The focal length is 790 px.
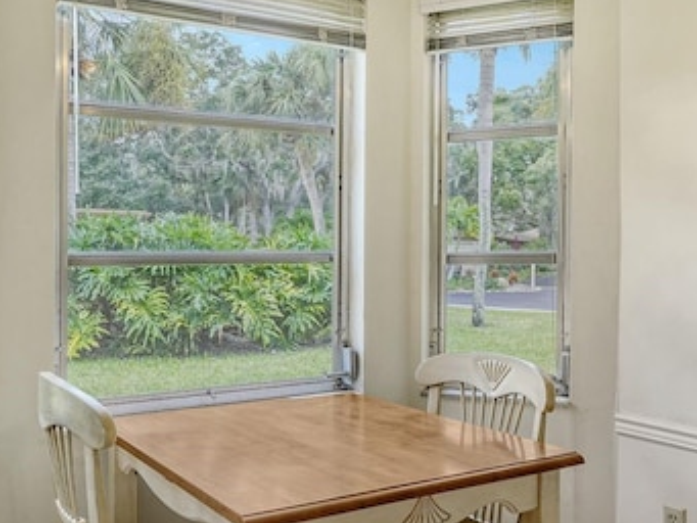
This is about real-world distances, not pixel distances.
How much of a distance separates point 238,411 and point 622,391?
1.11 meters

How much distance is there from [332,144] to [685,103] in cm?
116

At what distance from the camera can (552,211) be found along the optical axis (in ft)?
8.49

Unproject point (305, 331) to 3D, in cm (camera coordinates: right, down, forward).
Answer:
(-15, 24, 273)

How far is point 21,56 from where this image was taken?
6.87ft

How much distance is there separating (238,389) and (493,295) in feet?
3.02

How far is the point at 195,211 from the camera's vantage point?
8.21 ft

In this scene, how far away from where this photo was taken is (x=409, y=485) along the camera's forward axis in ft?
5.05

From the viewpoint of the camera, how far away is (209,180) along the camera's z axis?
8.28ft

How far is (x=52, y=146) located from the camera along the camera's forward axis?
2146mm

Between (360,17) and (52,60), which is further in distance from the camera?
(360,17)

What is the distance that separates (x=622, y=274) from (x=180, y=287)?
1340mm

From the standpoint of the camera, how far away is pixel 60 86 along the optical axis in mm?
2213

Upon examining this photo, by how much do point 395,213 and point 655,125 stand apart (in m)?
0.92

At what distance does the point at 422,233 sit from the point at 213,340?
2.68 ft

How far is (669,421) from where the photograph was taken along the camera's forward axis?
7.11 feet

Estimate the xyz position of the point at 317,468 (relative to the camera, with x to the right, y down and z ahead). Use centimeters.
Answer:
(-6, 43, 164)

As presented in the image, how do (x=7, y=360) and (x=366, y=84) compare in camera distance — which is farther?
(x=366, y=84)

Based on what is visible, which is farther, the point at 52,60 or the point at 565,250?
the point at 565,250

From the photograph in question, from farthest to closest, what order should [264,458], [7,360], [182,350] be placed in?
1. [182,350]
2. [7,360]
3. [264,458]

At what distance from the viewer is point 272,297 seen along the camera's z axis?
2.65 meters

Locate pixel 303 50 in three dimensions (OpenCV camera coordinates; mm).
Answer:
(-153, -721, 2680)

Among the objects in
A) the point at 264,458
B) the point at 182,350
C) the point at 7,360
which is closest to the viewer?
the point at 264,458
